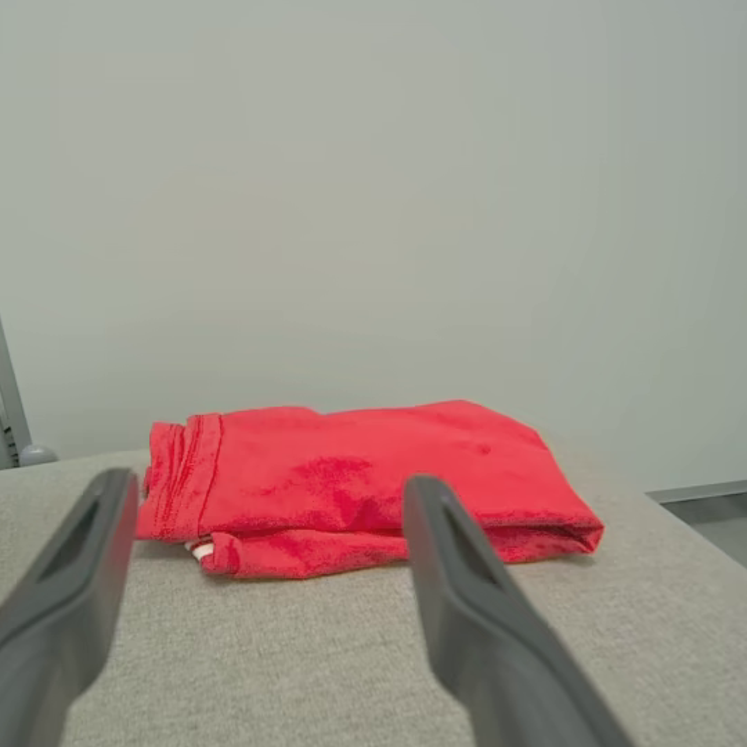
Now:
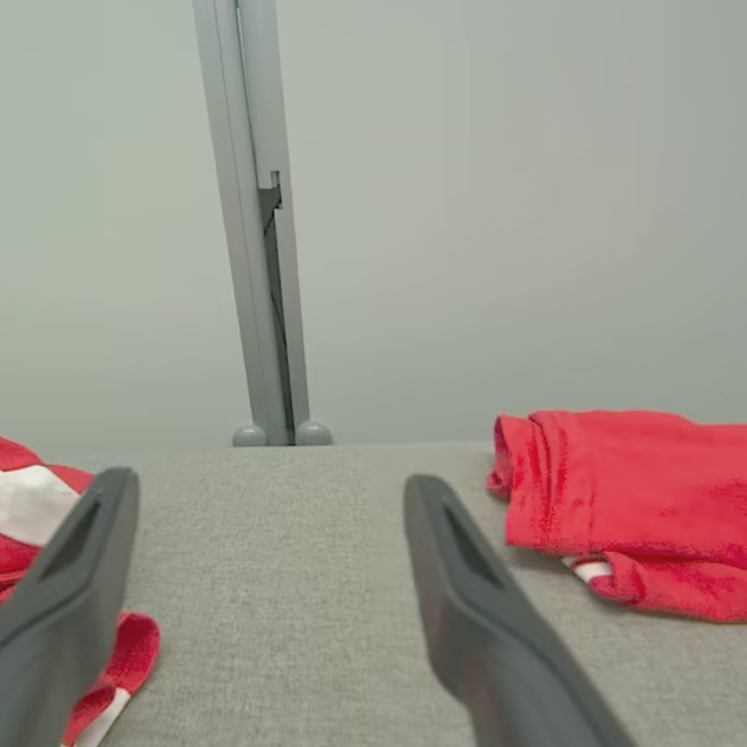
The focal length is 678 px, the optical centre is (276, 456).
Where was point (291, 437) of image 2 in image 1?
[14, 462]
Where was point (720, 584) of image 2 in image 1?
[302, 546]
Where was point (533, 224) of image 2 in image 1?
[214, 245]
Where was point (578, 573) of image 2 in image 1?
[195, 554]
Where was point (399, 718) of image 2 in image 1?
hidden
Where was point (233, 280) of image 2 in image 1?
out of view
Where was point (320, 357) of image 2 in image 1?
[33, 382]
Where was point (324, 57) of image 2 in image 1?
out of view
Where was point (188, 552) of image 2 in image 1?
out of view
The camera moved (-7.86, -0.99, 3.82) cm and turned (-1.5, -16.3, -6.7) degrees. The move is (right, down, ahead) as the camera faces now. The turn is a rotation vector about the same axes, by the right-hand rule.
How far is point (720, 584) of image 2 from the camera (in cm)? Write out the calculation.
Match in image 1: (302, 546)
Lens distortion: small
With the camera's turn undone = (302, 546) rotated by (1.5, 16.3, 6.7) degrees = (491, 546)
Parallax in x = 491 - 720 = -229 px
Pixels from centre = 491 - 276 = 215 px
Depth = (focal length × move right - pixels from centre × move ahead) / parallax = (678 × (-7.86) - 215 × 3.82) / (-229) = (-5329.08 - 821.3) / (-229) = -6150.38 / (-229) = 26.9 cm
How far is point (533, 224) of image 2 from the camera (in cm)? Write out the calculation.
Match in image 1: (214, 245)
Lens distortion: small
With the camera's turn undone = (214, 245) rotated by (1.5, 16.3, 6.7) degrees = (436, 226)
Parallax in x = 436 - 533 = -97 px
Pixels from centre = 436 - 276 = 160 px
Depth = (focal length × move right - pixels from centre × move ahead) / parallax = (678 × (-7.86) - 160 × 3.82) / (-97) = (-5329.08 - 611.2) / (-97) = -5940.28 / (-97) = 61.2 cm
